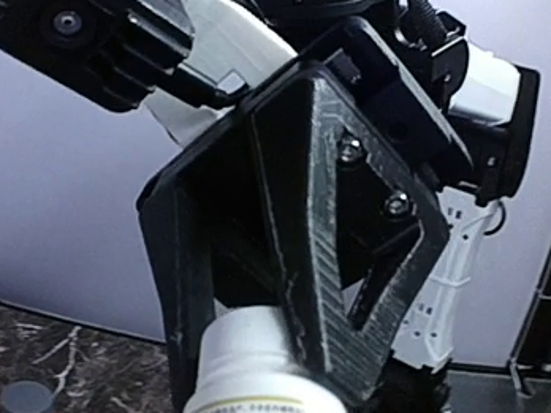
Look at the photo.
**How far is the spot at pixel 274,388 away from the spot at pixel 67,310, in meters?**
They're about 0.844 meters apart.

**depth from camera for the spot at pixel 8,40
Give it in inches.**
4.9 inches, roughly.

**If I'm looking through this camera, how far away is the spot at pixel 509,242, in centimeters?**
Somewhere near 77.2 centimeters.

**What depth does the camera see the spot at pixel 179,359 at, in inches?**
Depth: 4.8 inches.

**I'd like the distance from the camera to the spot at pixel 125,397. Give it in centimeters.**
Roughly 63.7 centimeters.

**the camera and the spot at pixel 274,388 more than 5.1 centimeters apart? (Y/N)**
Y

